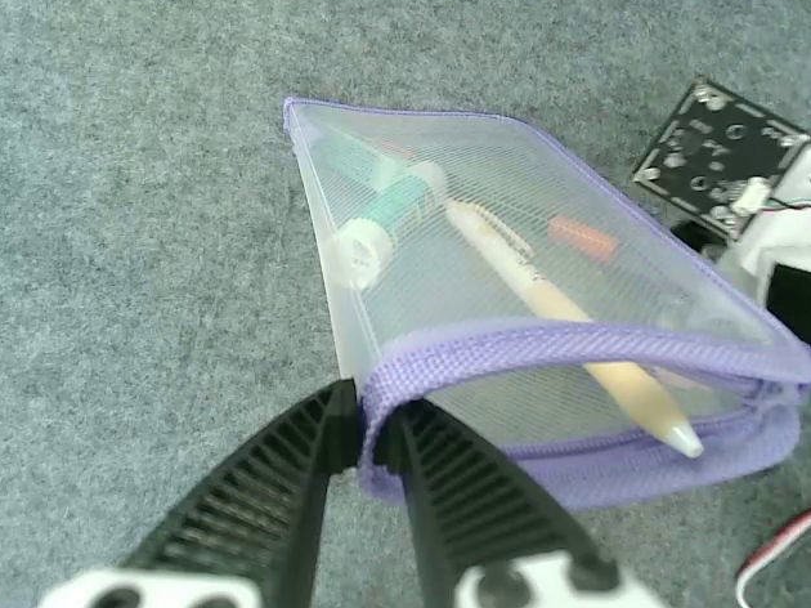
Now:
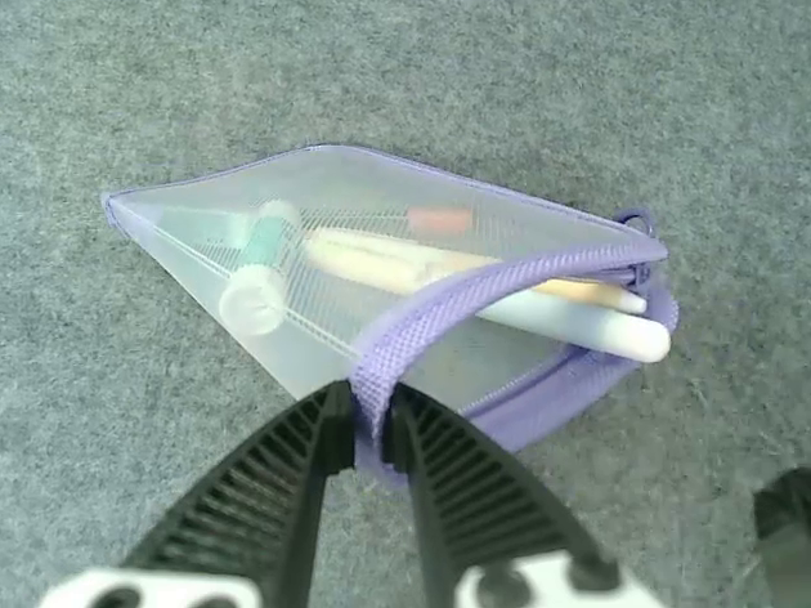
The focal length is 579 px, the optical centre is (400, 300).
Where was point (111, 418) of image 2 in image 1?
[144, 367]
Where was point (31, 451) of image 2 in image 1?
[64, 397]
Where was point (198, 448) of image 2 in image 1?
[232, 402]
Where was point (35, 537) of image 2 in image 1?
[69, 483]
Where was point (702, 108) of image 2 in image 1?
[784, 57]
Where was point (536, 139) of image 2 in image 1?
[599, 85]
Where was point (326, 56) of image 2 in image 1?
out of view
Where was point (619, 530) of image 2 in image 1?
[660, 504]
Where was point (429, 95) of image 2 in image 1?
[485, 33]
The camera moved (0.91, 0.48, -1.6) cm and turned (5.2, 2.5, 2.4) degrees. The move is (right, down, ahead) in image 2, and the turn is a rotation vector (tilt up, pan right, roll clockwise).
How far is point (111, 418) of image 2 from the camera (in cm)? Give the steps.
Match in image 1: (144, 367)
Lens distortion: small
Corrected for the turn = (144, 367) rotated by (-5.2, -2.5, -2.4) degrees = (113, 435)
Shift in y = 435 - 418 = 17 px
Pixels from centre = 435 - 300 = 135 px
Depth = (focal length * move down - pixels from centre * move ahead) / shift = (579 * 0.48 - 135 * (-1.6)) / 17 = (277.92 - (-216)) / 17 = 493.92 / 17 = 29.1 cm
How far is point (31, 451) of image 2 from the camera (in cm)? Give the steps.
Match in image 1: (64, 397)
Lens distortion: small
Corrected for the turn = (64, 397) rotated by (-5.2, -2.5, -2.4) degrees = (27, 471)
Shift in y = 471 - 451 = 20 px
Pixels from centre = 471 - 300 = 171 px
Depth = (focal length * move down - pixels from centre * move ahead) / shift = (579 * 0.48 - 171 * (-1.6)) / 20 = (277.92 - (-273.6)) / 20 = 551.52 / 20 = 27.6 cm
